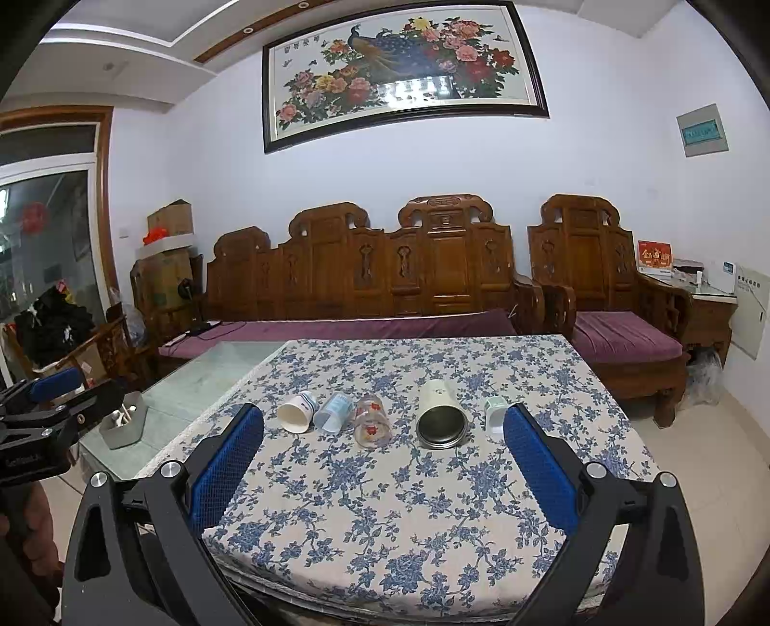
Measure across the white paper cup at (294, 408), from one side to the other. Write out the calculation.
True size ≈ 6.7 cm
Edges: (287, 399), (309, 425)
Apparent size = sqrt((309 - 287)^2 + (425 - 399)^2) = 34 px
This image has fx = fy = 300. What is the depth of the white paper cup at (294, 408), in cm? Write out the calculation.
Distance = focal length * true size / apparent size = 300 * 6.7 / 34 = 59.1 cm
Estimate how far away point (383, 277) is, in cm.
165.2
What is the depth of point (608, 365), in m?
0.865
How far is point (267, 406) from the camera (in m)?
0.664
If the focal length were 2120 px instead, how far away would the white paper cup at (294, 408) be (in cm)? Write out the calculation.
Distance = focal length * true size / apparent size = 2120 * 6.7 / 34 = 417.8 cm
